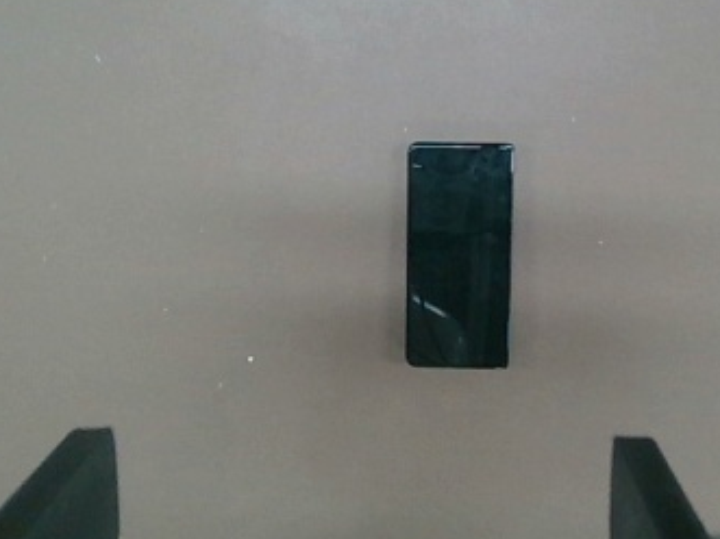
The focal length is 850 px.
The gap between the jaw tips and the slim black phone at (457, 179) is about 41 cm.
